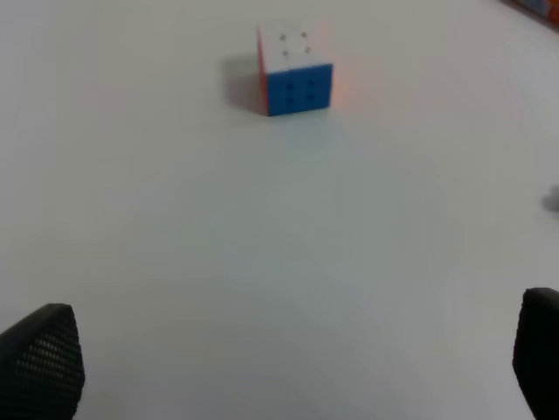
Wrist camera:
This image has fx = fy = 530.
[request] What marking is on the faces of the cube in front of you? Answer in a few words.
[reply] Four small dots
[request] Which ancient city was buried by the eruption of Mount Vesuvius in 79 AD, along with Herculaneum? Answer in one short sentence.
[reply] The city of Pompeii was buried by the eruption.
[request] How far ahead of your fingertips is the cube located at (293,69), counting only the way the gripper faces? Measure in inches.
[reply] Around 12.8in.
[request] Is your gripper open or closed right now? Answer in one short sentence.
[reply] The gripper is open, with its fingers wide apart.
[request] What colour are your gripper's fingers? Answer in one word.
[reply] Black
